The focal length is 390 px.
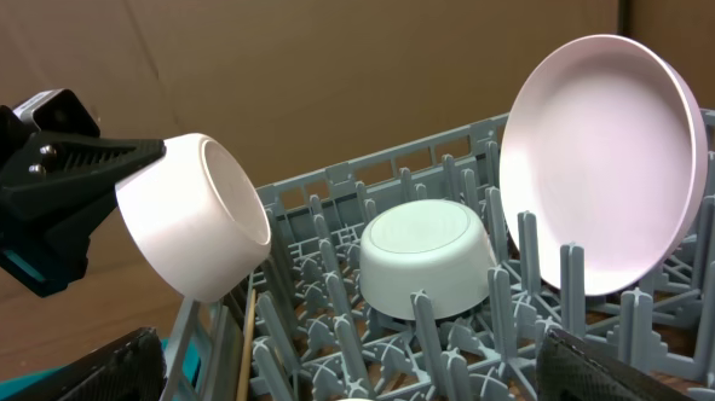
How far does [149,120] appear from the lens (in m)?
0.541

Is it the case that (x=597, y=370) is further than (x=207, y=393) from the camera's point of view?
No

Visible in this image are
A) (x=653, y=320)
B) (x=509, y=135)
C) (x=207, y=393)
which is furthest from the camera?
(x=509, y=135)

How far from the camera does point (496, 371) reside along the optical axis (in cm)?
27.3

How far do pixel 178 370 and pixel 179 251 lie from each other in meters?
0.088

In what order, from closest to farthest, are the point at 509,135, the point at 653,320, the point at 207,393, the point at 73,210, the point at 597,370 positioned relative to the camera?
the point at 597,370 < the point at 73,210 < the point at 207,393 < the point at 653,320 < the point at 509,135

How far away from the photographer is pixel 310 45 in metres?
0.531

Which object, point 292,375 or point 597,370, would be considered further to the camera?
point 292,375

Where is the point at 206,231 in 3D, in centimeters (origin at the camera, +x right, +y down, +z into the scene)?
(-7.9, 1.6, 20.3)

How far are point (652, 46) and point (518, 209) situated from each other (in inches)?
15.53

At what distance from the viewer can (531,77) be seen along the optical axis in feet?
1.091

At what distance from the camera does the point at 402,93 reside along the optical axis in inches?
22.55

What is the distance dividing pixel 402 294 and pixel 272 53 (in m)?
0.390

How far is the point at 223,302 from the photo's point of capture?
356 millimetres

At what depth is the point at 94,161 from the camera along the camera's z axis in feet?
0.704

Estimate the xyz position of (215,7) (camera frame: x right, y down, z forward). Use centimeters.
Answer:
(-18.1, -24.7, 49.8)

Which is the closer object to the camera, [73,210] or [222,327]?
[73,210]

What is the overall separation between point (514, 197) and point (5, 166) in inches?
14.58

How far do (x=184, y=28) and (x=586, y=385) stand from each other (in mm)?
566

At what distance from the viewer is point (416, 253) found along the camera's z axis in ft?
0.926

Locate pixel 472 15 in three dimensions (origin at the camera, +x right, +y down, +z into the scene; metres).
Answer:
(0.157, -0.254, 0.542)

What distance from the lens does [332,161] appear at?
1.967ft

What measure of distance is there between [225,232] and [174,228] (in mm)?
25
